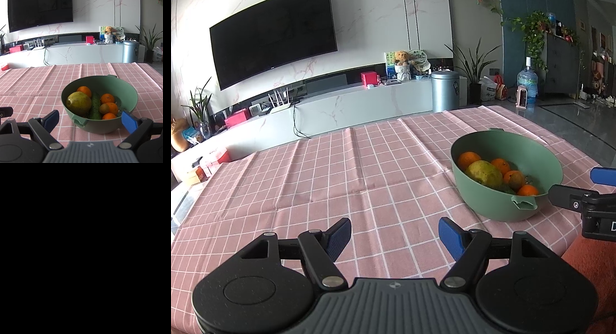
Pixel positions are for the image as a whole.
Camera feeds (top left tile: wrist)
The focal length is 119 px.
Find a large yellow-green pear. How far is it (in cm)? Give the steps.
Pixel: (78, 103)
Edges: (67, 97), (90, 109)
Span in the image = √((90 − 67)² + (109 − 97)²) = 26 px
Real span ≈ 6.1 cm
Depth = focal length × real span / span in the image = 119 × 6.1 / 26 = 27.9 cm
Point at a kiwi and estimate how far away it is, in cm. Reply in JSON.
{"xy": [104, 108], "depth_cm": 28.7}
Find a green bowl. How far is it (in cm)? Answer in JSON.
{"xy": [130, 87], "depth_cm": 31.4}
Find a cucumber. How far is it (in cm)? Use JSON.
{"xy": [96, 106], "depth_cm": 31.2}
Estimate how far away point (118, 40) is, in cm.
187.6
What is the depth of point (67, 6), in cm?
153.6
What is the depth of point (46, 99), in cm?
40.0
